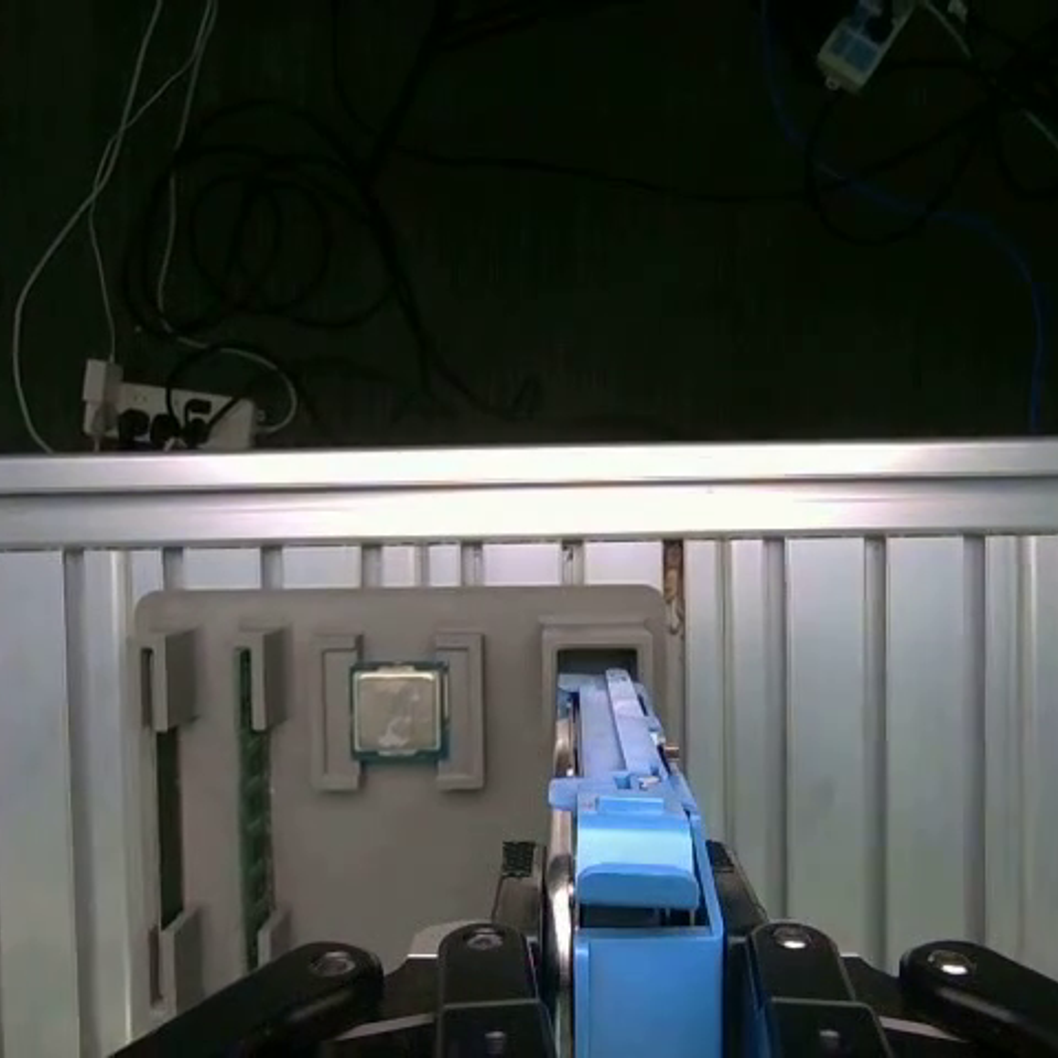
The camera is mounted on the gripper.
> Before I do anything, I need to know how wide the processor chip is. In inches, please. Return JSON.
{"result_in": 1.4}
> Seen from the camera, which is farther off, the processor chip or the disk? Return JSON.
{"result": "processor chip"}
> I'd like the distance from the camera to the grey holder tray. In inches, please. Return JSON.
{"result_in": 13.2}
